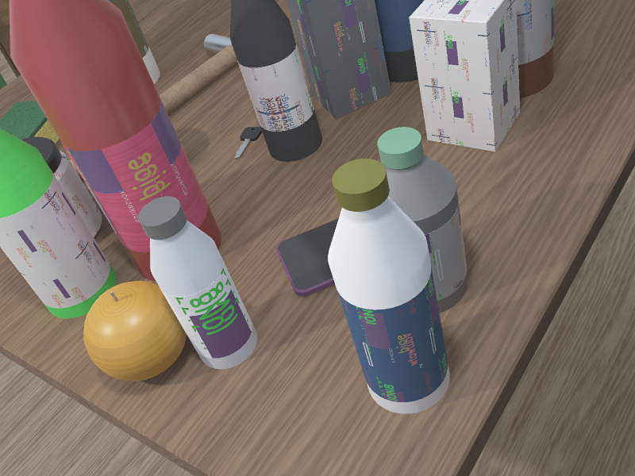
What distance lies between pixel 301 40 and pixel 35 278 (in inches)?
14.63

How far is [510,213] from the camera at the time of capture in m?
0.605

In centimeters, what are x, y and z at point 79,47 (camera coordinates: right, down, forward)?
(-16.8, -13.5, 48.7)

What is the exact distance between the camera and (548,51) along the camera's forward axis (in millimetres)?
699

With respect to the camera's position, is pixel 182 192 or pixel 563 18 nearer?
pixel 182 192

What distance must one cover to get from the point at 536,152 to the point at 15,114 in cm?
63.8

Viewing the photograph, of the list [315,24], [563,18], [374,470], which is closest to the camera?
[374,470]

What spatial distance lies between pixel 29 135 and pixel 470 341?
593mm

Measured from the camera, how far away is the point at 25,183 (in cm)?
54.7

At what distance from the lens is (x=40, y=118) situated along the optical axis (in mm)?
856

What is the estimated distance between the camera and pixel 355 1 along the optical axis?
699 mm

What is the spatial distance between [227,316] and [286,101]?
25.7 cm

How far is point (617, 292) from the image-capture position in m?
1.380

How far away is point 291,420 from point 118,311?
0.506 ft

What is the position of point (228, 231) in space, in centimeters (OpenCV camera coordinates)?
(-8.7, -0.7, 67.6)

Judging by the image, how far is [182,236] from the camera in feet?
1.560

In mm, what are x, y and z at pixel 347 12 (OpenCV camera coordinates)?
(30, -229, 702)

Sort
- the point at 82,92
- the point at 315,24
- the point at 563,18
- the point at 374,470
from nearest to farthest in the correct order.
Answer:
the point at 374,470 < the point at 82,92 < the point at 315,24 < the point at 563,18

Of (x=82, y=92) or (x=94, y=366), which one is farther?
(x=94, y=366)

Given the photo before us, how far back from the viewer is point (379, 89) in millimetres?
772

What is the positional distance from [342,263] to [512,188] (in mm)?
284

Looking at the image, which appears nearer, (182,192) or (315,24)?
(182,192)

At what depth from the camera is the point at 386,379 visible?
0.462m
